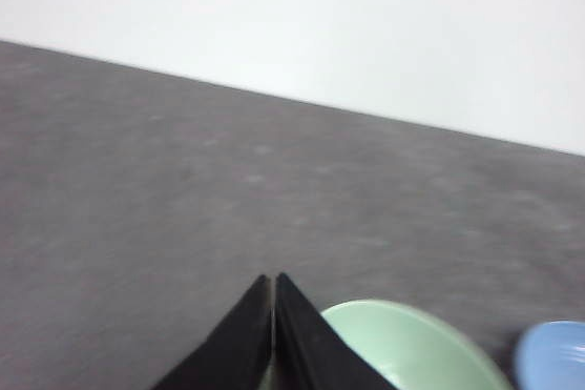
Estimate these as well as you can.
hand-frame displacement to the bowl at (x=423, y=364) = 99 mm right / 159 mm down / 150 mm forward
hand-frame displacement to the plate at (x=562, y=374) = 229 mm right / 212 mm down / 196 mm forward
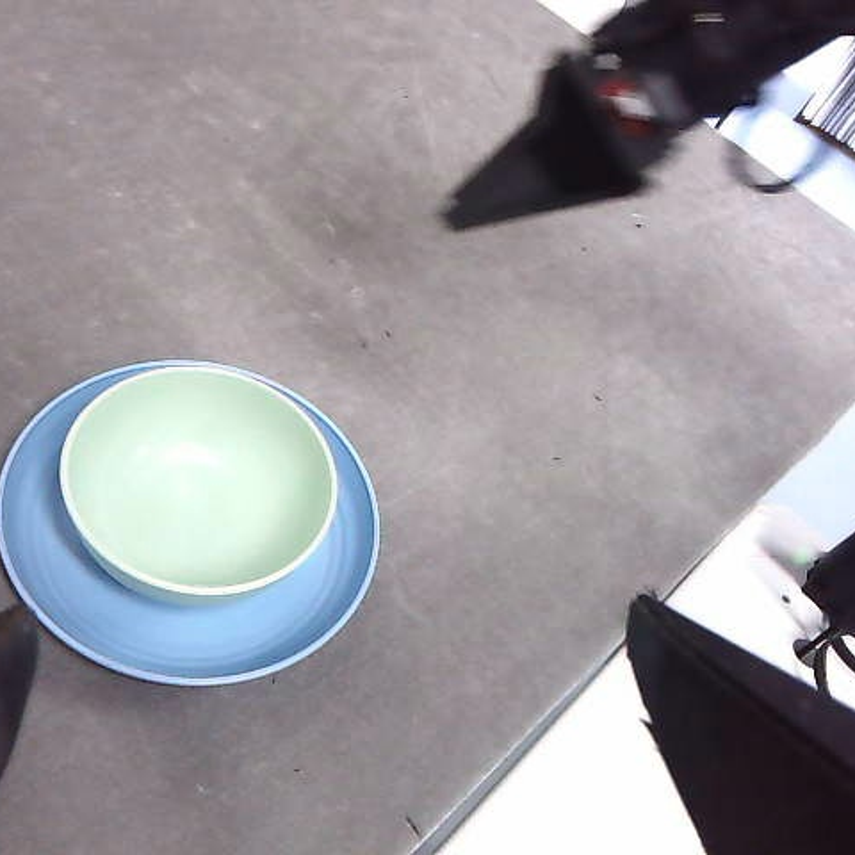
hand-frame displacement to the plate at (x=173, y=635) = 81 mm left / 164 mm down / 233 mm forward
